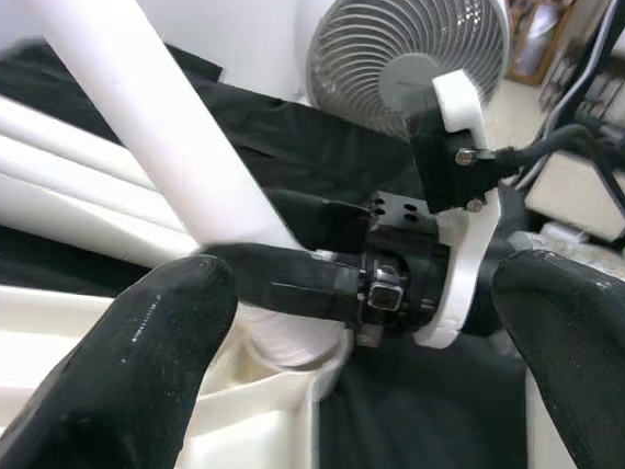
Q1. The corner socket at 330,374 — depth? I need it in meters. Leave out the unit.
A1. 0.222

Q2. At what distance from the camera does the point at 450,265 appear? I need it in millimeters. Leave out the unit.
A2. 178

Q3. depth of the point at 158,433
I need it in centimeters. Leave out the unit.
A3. 6.3

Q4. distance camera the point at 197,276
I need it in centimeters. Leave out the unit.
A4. 8.4

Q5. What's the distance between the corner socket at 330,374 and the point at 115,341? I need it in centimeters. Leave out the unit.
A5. 17.2

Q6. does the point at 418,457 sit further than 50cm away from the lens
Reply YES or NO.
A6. NO.

